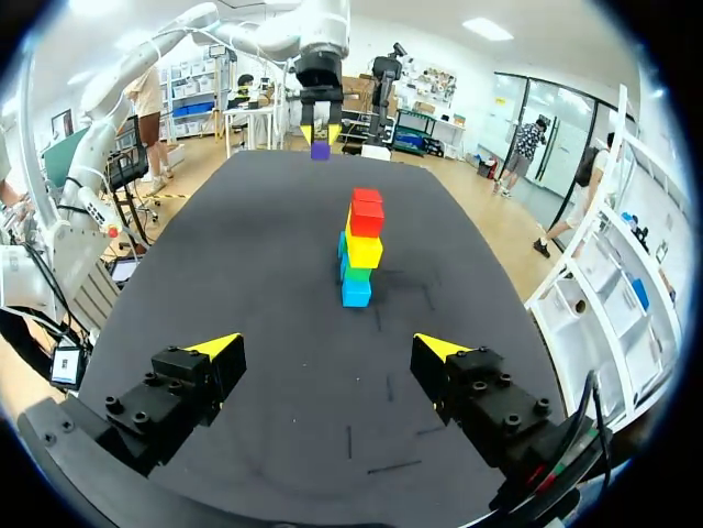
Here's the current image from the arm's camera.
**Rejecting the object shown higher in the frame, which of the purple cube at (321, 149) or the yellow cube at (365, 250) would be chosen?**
The yellow cube.

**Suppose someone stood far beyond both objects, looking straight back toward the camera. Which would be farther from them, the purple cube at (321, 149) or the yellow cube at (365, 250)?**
The yellow cube.

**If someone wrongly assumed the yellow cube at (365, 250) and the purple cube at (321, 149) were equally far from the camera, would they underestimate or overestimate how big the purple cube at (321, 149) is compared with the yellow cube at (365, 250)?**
Underestimate.

